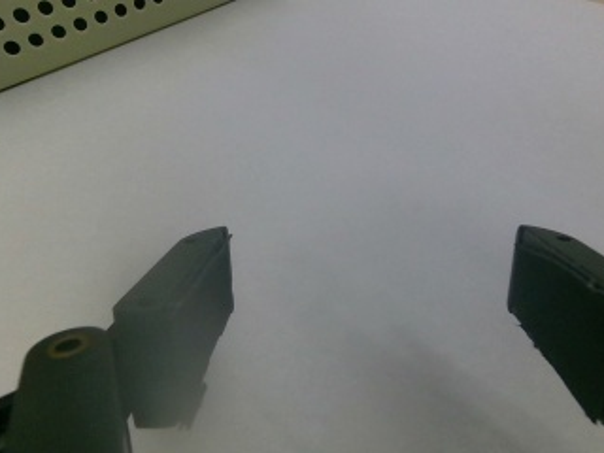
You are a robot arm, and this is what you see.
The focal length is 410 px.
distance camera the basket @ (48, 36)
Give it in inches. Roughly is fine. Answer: 11 in.
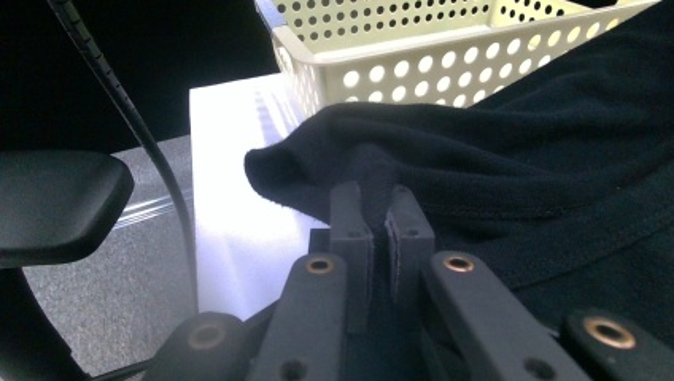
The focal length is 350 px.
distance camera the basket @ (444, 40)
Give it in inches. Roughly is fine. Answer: 8 in.
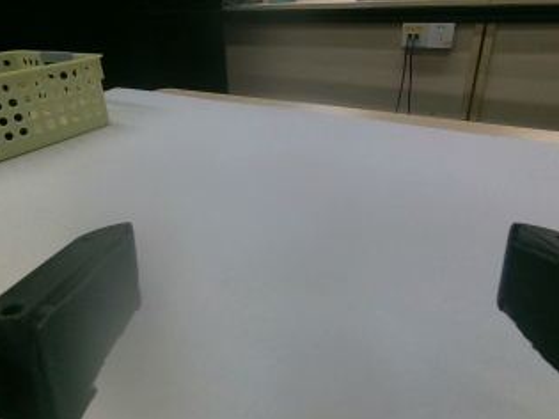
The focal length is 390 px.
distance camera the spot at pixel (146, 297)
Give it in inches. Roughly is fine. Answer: 8 in.
